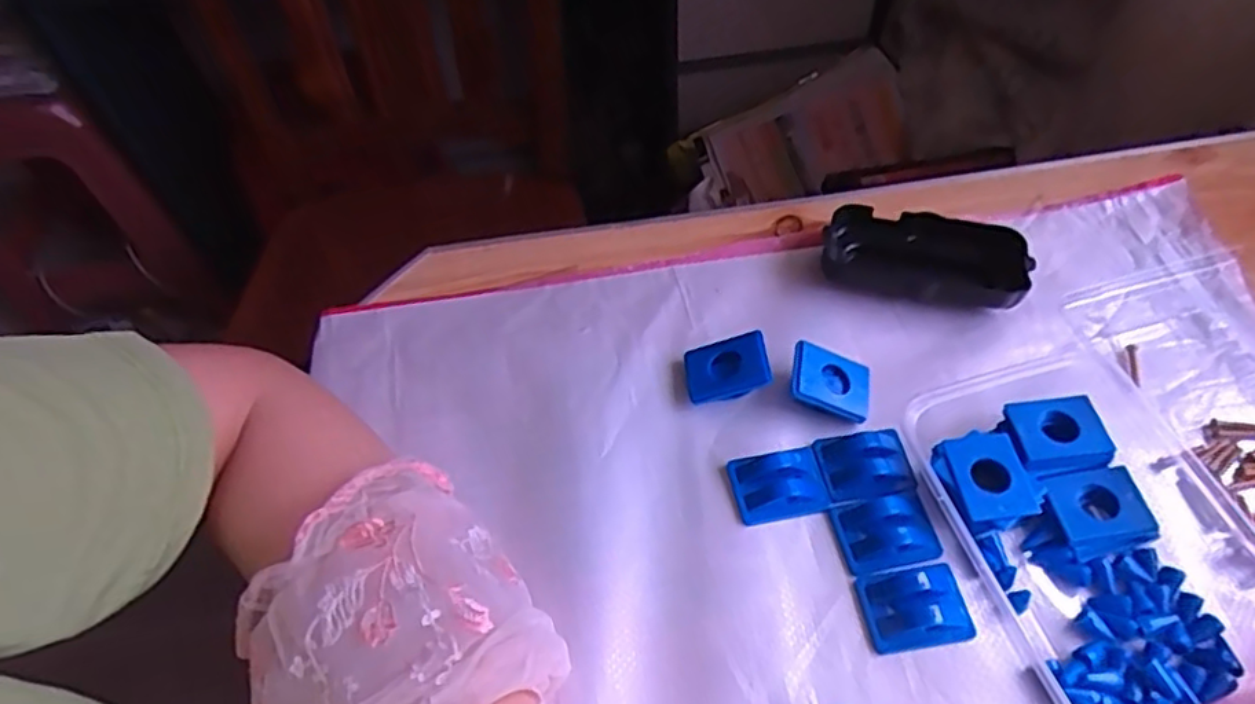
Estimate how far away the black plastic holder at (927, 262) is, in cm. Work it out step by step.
Edge pixels: (822, 238), (1030, 276)
Physical size ≈ 12.3 cm
Apparent size = √((1030 - 822)² + (276 - 238)²) = 211 px
Focal length ≈ 770 px
Distance = focal length × physical size / apparent size = 770 × 12.3 / 211 = 44.9 cm
